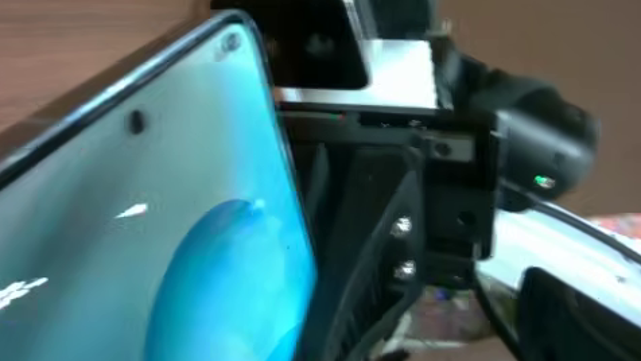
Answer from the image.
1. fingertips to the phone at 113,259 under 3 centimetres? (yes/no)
no
